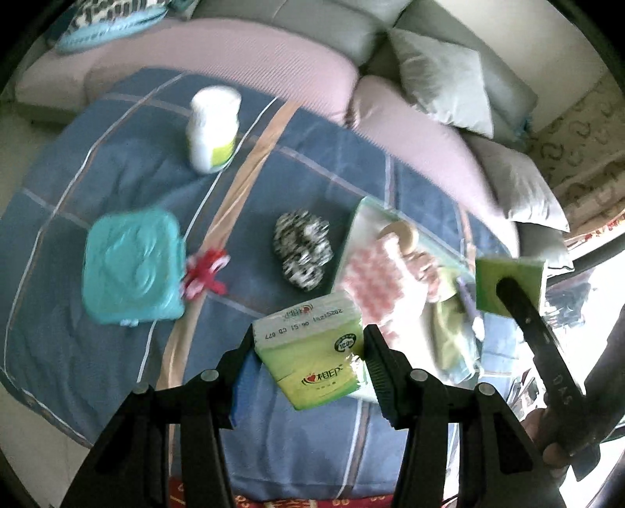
(1) Determine whether pixel 400,83 or pixel 404,117 is closer to the camera.
[A] pixel 404,117
[B] pixel 400,83
Solution: A
(2) Where along the depth axis is pixel 181,160, counting from the camera?
[A] 25.6 centimeters
[B] 6.1 centimeters
[C] 12.5 centimeters
Solution: A
(3) distance from camera to pixel 121,254?
[A] 22.0 centimeters
[B] 59.2 centimeters
[C] 36.1 centimeters
[D] 13.4 centimeters
Solution: D
(4) Nearer to camera: pixel 265,309, or pixel 292,335?
[A] pixel 265,309
[B] pixel 292,335
Solution: B
(5) Does the gap between the lens and pixel 421,223 exceed 90 centimeters?
[A] Yes
[B] No
Solution: B
(6) How much is the distance from pixel 292,335 to pixel 181,160?
[A] 40.3 centimeters
[B] 28.3 centimeters
Solution: B
(7) What distance separates pixel 421,223 from pixel 265,309?
[A] 71.4 centimeters
[B] 46.4 centimeters
[C] 19.6 centimeters
[D] 30.2 centimeters
Solution: D
